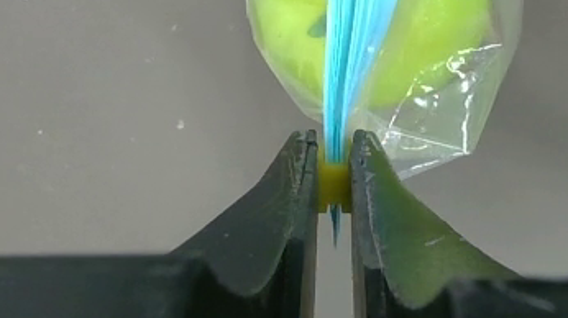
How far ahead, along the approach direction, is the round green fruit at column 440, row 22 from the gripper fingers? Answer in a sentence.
It's 4.9 cm.
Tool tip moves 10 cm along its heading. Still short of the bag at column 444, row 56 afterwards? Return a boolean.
False
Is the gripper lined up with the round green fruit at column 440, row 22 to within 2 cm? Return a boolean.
False
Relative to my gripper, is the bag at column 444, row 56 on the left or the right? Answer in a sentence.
For the bag at column 444, row 56, it's right.
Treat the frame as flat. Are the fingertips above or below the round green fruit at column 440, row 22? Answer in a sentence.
The fingertips appear below the round green fruit at column 440, row 22 in the frame.
